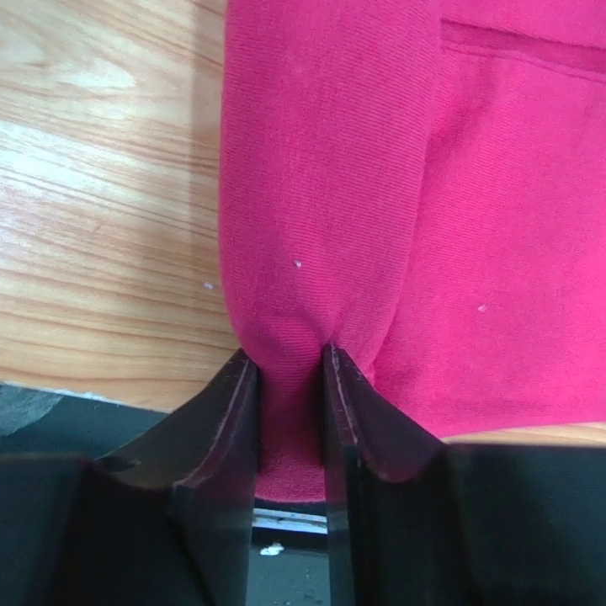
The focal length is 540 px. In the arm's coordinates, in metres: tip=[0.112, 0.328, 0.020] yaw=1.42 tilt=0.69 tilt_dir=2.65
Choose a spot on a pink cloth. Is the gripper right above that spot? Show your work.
Pink cloth: pixel (529, 171)
Going straight down, the gripper lands at: (286, 363)
Error right in the image ≈ 0.074 m
Error up in the image ≈ 0.051 m
Image right, in the arm's axes = (cos(yaw), sin(yaw)) = (cos(1.42), sin(1.42)) = (0.150, 0.989)
Image up, in the arm's axes = (-sin(yaw), cos(yaw)) = (-0.989, 0.150)
Move = error right × image right + error up × image up = 0.074 × (0.150, 0.989) + 0.051 × (-0.989, 0.150) = (-0.039, 0.081) m
Goal = tip + move = (0.112, 0.328) + (-0.039, 0.081) = (0.073, 0.409) m
Distance to move = √((-0.039)² + 0.081²) = 0.090 m
Lined up (within 0.02 m)? 0.090 ≥ 0.02, so no
